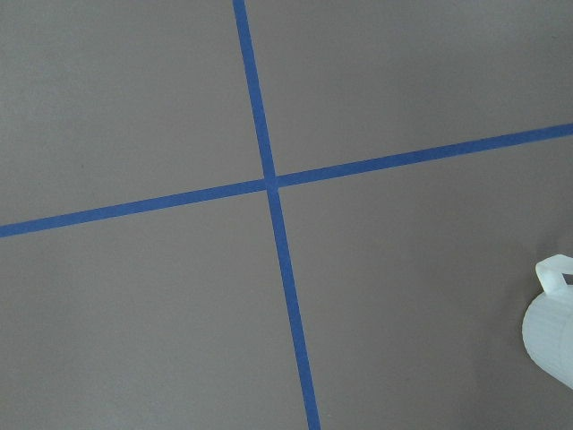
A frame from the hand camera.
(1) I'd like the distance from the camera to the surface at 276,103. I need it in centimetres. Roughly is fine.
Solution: Roughly 36 centimetres.
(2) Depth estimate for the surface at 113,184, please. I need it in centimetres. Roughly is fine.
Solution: Close to 36 centimetres.
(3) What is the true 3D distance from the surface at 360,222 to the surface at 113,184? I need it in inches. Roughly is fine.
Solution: Just about 8 inches.
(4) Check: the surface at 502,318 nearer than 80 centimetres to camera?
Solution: yes
